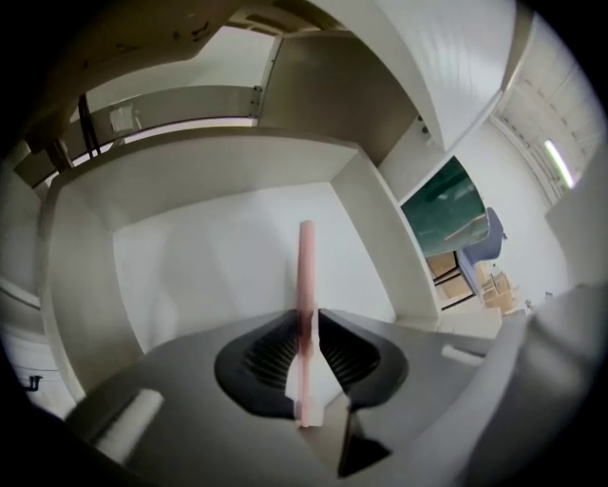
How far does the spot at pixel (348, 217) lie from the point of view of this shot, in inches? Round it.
7 in.
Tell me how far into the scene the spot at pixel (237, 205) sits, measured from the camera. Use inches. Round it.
5 in.
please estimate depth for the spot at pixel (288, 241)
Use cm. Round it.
13 cm.
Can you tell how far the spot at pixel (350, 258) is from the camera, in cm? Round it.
16 cm.
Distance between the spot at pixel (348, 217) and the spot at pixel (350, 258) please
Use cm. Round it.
5 cm.
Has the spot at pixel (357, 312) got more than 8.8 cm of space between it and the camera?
Yep.
